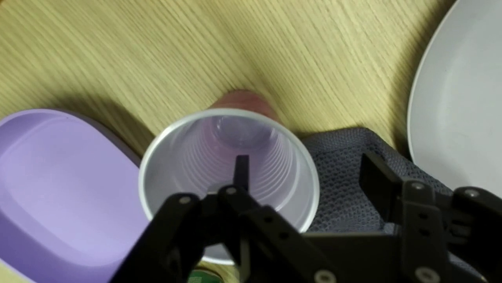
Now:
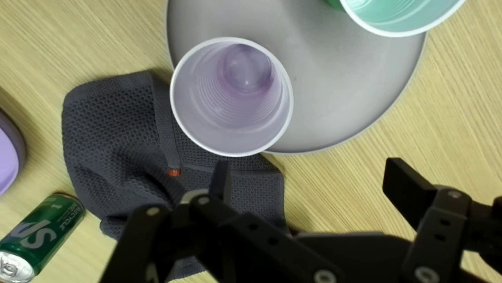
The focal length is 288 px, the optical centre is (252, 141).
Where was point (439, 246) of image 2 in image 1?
on the gripper
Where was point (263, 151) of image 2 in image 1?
hidden
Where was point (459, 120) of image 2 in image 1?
out of view
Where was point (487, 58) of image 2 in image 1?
out of view
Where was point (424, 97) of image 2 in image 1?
out of view
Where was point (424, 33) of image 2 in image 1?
out of view
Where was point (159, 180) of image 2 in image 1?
hidden
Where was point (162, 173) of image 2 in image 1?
hidden
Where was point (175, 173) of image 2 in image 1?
hidden
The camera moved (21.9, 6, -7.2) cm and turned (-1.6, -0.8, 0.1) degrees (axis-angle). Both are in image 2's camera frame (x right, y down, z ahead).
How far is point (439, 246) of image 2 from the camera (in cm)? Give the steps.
Same point in image 1: it moves with the camera, so can't triangulate
Depth ≈ 8.4 cm
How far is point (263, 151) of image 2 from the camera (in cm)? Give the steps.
Same point in image 1: hidden, so can't triangulate
Depth ≈ 34.9 cm
